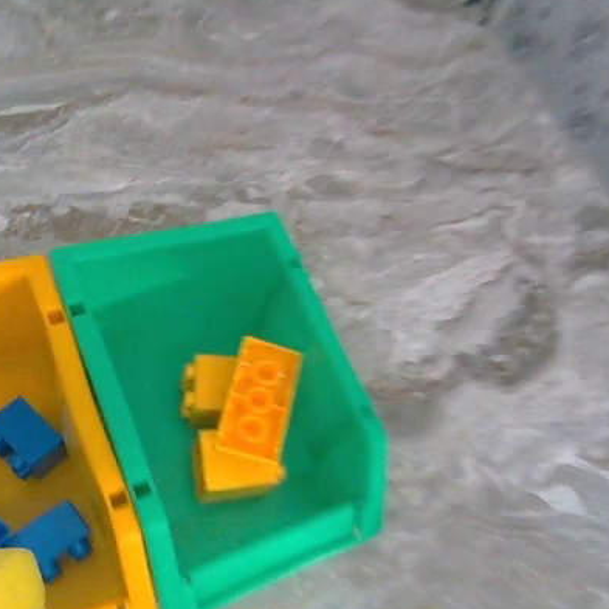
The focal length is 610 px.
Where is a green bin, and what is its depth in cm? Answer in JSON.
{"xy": [141, 316], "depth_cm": 35.9}
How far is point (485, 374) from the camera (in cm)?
43.3
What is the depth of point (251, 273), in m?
0.349
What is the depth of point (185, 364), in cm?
36.2
